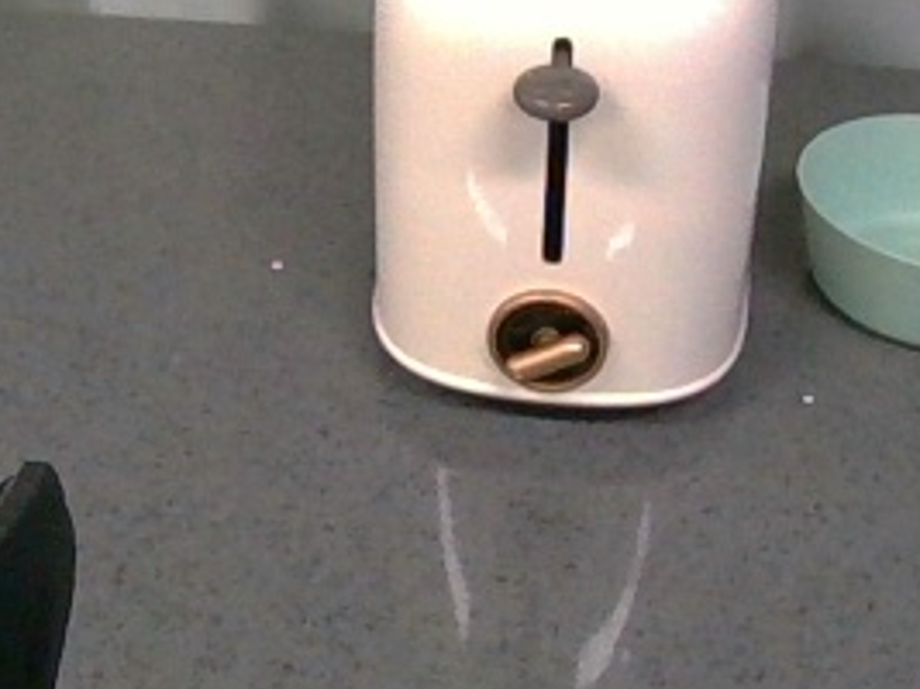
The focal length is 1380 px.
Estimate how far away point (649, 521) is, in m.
0.436
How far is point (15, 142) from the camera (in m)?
0.649
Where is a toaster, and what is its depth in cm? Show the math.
Location: (573, 74)
Edges: (378, 90), (767, 111)
Apparent size = sqrt((767 - 378)^2 + (111 - 90)^2) = 390 px
Actual size: about 11.9 cm
Depth = focal length * actual size / apparent size = 1380 * 11.9 / 390 = 42.1 cm
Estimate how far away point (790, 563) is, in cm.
42.1
